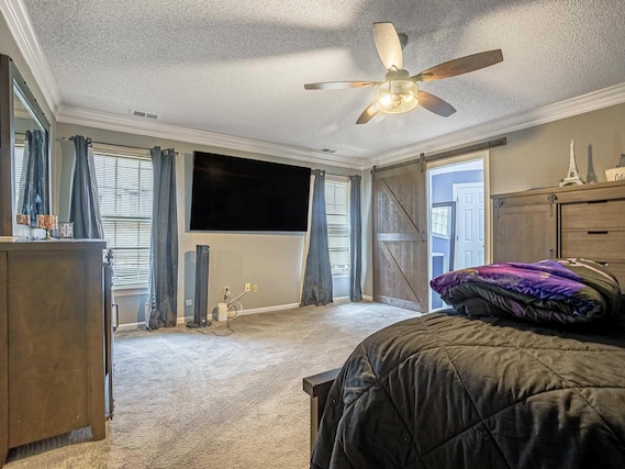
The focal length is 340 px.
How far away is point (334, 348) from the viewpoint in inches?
131

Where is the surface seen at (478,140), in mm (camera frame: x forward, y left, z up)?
(4253, -2100, 1194)

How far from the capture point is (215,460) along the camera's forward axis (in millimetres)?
1683

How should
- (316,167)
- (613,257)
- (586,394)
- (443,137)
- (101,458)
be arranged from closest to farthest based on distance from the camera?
(586,394)
(101,458)
(613,257)
(443,137)
(316,167)

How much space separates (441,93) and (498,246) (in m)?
1.67

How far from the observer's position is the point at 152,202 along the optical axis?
4.13m

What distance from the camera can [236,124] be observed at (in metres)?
4.13

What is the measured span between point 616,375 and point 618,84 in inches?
136

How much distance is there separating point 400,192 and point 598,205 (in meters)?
2.72

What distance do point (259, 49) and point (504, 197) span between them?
8.99 feet

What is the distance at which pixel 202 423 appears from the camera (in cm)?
201

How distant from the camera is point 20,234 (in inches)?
82.5

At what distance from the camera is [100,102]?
3485 mm

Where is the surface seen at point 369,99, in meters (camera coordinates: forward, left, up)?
(3.31, -0.56, 1.32)

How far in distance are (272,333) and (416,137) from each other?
10.5 feet

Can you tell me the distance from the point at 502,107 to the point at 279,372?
340 cm

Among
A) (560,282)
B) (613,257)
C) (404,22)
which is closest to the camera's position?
(560,282)

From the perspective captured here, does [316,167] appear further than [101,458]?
Yes

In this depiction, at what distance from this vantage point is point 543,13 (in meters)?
2.05

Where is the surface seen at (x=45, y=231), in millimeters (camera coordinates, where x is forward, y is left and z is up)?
(2517, 1954, 25)

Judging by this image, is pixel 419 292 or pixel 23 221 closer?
pixel 23 221

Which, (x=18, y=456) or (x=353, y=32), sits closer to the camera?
(x=18, y=456)

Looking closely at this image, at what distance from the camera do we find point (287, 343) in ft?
11.5
